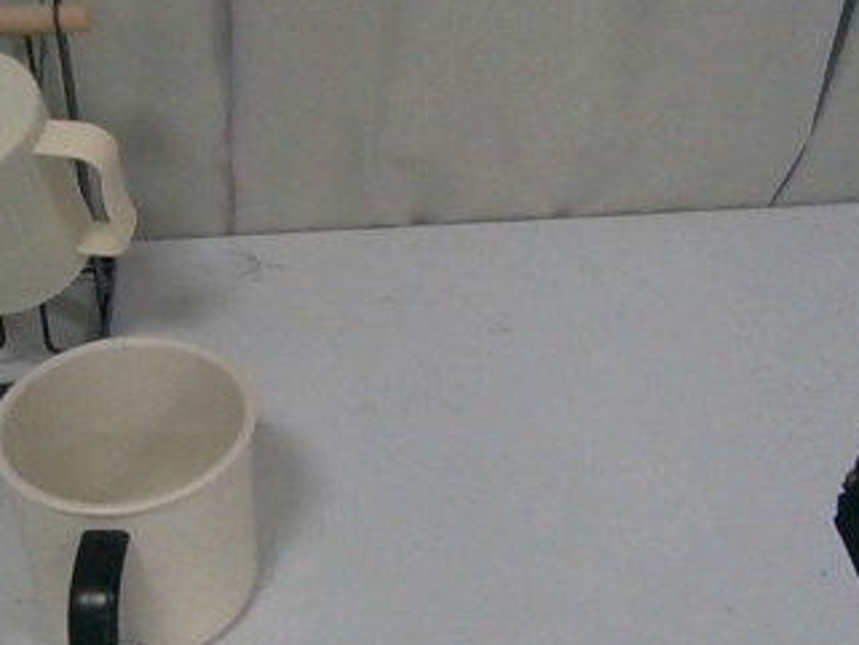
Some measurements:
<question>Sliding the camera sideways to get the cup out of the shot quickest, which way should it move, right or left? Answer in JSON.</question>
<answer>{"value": "right"}</answer>
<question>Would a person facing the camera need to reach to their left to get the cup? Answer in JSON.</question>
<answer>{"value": "no"}</answer>
